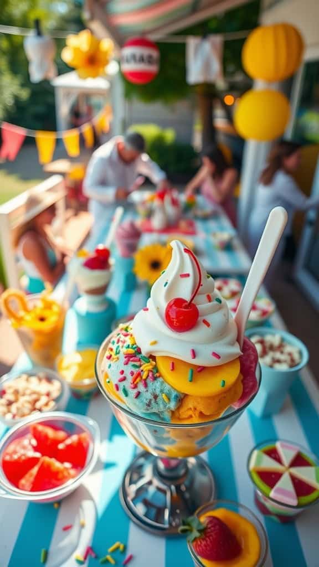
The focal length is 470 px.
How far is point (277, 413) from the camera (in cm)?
47.1
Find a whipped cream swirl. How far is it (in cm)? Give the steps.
Location: (206, 324)
Endpoints: (171, 242), (210, 365)
Span in the image = √((210 − 171)² + (365 − 242)²) = 129 px
Actual span ≈ 9.3 cm
Depth = focal length × actual span / span in the image = 470 × 9.3 / 129 = 33.9 cm
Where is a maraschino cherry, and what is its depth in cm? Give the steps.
Location: (183, 307)
Endpoints: (177, 332), (196, 258)
Span in the image = √((196 − 177)² + (332 − 258)²) = 76 px
Actual span ≈ 5.3 cm
Depth = focal length × actual span / span in the image = 470 × 5.3 / 76 = 32.8 cm
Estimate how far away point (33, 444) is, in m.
0.39
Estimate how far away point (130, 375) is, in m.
0.32
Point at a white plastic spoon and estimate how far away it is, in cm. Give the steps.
Location: (260, 267)
Endpoints: (240, 345), (281, 207)
Span in the image = √((281 − 240)² + (345 − 207)²) = 144 px
Actual span ≈ 9.9 cm
Depth = focal length × actual span / span in the image = 470 × 9.9 / 144 = 32.3 cm
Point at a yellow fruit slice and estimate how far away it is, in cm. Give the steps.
Location: (199, 379)
Endpoints: (159, 372), (236, 379)
Span in the image = √((236 − 159)² + (379 − 372)²) = 77 px
Actual span ≈ 5.2 cm
Depth = focal length × actual span / span in the image = 470 × 5.2 / 77 = 31.7 cm
